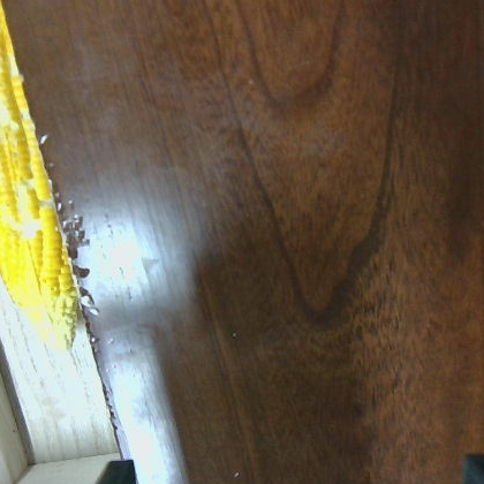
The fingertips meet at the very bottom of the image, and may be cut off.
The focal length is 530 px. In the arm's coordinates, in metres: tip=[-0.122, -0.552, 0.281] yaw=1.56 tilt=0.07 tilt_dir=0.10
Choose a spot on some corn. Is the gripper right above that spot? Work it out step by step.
Corn: at (2, 157)
Where the gripper would land: (281, 377)
Error right in the image ~ -0.127 m
Error up in the image ~ 0.098 m
Image right, in the arm's axes = (cos(yaw), sin(yaw)) = (cos(1.56), sin(1.56)) = (0.011, 1.000)
Image up, in the arm's axes = (-sin(yaw), cos(yaw)) = (-1.000, 0.011)
Move = error right * image right + error up * image up = -0.127 * (0.011, 1.000) + 0.098 * (-1.000, 0.011) = (-0.099, -0.126) m
Target = tip + move = (-0.122, -0.552) + (-0.099, -0.126) = (-0.221, -0.678) m
Distance to move = sqrt((-0.099)**2 + (-0.126)**2) = 0.160 m
Lined up (within 0.02 m)? 0.160 >= 0.02, so no
